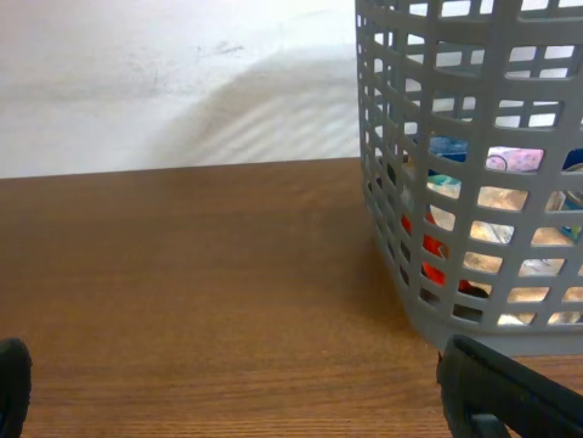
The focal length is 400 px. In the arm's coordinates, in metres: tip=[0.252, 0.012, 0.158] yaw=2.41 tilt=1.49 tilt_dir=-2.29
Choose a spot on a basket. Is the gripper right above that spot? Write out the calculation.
Basket: at (497, 79)
Where the gripper would land: below the image
Offset right in the image: about 0.115 m
Offset up in the image: about 0.121 m
Image right, in the arm's axes = (cos(yaw), sin(yaw)) = (cos(2.41), sin(2.41)) = (-0.744, 0.668)
Image up, in the arm's axes = (-sin(yaw), cos(yaw)) = (-0.668, -0.744)
Move = offset right * image right + offset up * image up = 0.115 * (-0.744, 0.668) + 0.121 * (-0.668, -0.744) = (-0.166, -0.013) m
Goal = tip + move = (0.252, 0.012) + (-0.166, -0.013) = (0.086, -0.001) m
Distance to move = sqrt((-0.166)^2 + (-0.013)^2) = 0.167 m
Lined up (within 0.02 m)? 0.167 >= 0.02, so no
